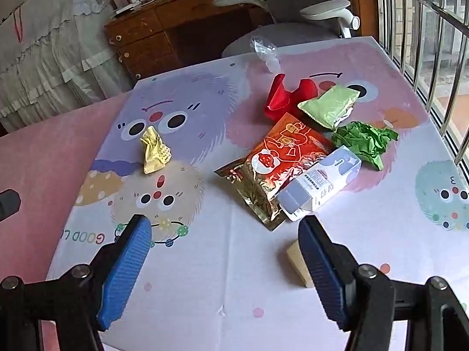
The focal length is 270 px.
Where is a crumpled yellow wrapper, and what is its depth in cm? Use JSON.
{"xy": [154, 152], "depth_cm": 45.3}
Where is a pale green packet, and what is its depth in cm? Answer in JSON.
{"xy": [329, 104], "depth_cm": 40.4}
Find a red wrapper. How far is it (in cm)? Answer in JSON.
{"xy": [286, 94], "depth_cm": 47.8}
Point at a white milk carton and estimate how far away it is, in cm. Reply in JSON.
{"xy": [323, 184], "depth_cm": 30.6}
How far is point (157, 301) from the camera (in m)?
0.30
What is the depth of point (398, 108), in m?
0.39
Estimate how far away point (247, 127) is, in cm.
47.7
